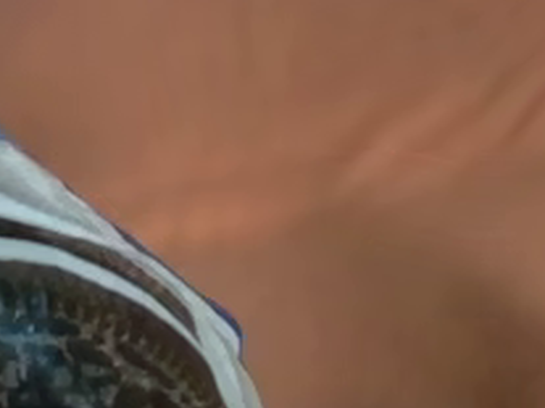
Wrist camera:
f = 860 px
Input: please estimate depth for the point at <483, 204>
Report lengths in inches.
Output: Somewhere near 17.5 inches.
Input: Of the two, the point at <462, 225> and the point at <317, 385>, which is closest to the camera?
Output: It's the point at <317, 385>.
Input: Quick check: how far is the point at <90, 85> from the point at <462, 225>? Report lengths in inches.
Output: Approximately 7.6 inches.
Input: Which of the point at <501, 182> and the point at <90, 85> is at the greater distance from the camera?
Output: The farther one is the point at <501, 182>.
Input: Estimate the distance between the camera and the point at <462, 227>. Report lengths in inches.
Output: I'd say 17.1 inches.
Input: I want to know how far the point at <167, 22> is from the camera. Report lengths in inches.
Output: Looks like 15.6 inches.
